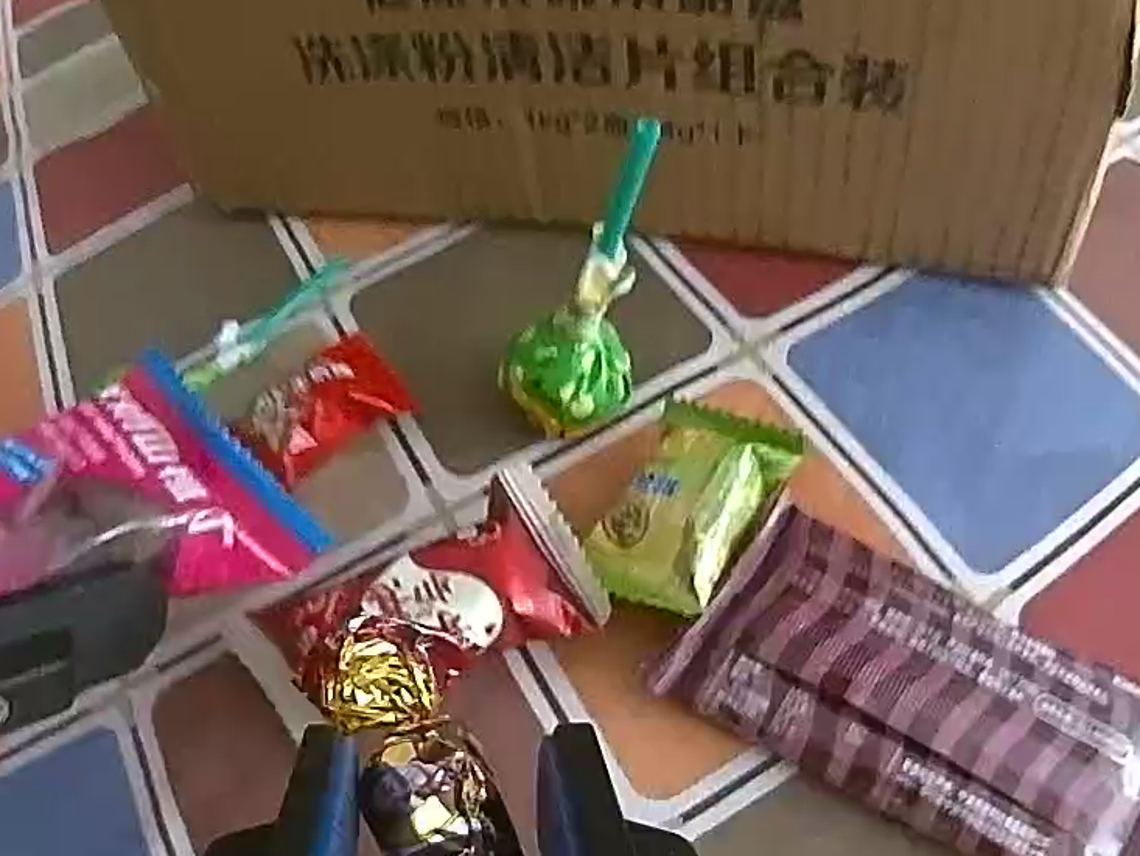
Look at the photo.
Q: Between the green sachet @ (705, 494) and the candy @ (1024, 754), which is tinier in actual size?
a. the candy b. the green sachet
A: b.
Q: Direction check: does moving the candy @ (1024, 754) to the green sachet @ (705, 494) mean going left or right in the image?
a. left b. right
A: a.
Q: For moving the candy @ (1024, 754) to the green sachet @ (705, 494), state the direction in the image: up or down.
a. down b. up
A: b.
